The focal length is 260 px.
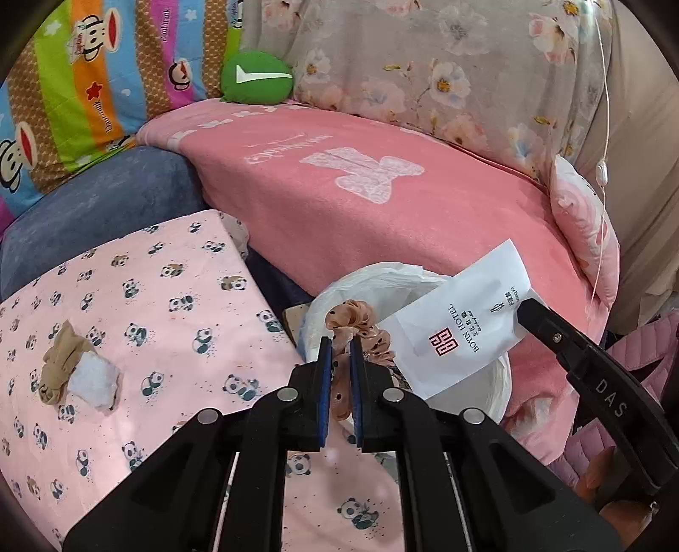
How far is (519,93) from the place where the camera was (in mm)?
556

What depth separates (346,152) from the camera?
1.964 feet

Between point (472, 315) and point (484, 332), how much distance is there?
0.048 ft

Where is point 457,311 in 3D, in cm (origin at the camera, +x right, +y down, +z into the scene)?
(7.4, 2.2, 15.3)

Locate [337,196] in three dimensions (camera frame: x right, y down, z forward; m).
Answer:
(-0.006, -0.138, 0.441)

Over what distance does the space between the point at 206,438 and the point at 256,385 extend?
19.7cm

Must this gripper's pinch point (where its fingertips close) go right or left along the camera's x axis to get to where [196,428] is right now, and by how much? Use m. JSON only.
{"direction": "left", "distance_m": 0.042}

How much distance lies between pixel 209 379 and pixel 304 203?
13.47 inches

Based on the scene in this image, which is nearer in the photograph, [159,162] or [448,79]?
[159,162]

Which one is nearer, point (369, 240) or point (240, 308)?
point (240, 308)

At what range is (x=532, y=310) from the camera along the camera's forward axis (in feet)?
0.426

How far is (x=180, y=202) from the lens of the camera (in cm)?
67.7

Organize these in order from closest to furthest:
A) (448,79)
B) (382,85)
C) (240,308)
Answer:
(240,308) < (448,79) < (382,85)

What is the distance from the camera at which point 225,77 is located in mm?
868

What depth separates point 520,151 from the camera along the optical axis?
2.272 ft

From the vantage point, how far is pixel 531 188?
700mm

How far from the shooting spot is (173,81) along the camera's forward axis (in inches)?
26.29

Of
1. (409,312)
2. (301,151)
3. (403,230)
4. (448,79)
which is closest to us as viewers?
(409,312)

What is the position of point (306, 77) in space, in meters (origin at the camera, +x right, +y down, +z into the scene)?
(-0.153, -0.895, 0.928)

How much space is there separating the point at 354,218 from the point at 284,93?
3.297 ft

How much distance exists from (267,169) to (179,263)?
0.268 meters

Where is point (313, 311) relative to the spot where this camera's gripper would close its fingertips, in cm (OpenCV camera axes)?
(-2.9, 0.5, 15.4)

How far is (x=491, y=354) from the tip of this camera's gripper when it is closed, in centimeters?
10.4

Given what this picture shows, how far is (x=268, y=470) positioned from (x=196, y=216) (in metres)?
0.476

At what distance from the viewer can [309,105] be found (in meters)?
1.050

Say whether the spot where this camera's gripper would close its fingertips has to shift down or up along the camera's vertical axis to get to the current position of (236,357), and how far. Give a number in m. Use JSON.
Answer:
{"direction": "down", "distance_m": 0.053}

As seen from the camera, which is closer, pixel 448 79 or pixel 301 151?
pixel 301 151
